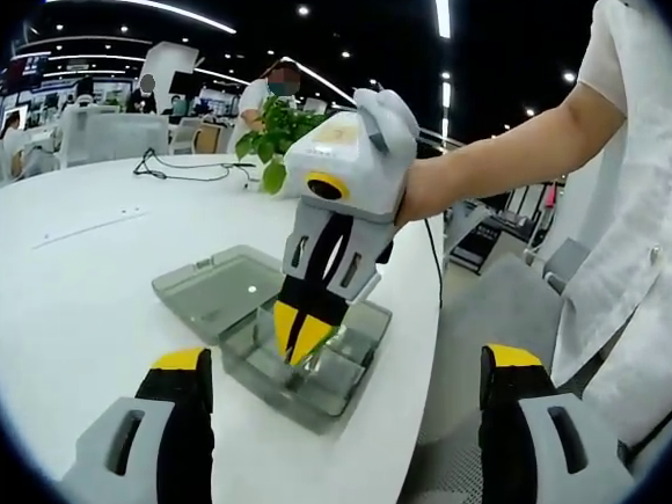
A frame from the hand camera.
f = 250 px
- So is the surface at [177, 280] further from the camera than 10 centimetres, would you say? Return a boolean.
- true
- Can you measure the surface at [181, 72] to the surface at [518, 338]? A rough figure will do.
- 423 centimetres
- Kindly provide the distance between the surface at [389, 190] and the surface at [492, 169]. A rough figure will do.
- 14 centimetres
- Which is closer to where the photo was taken from, the surface at [243, 79] or the surface at [492, 169]?
- the surface at [492, 169]
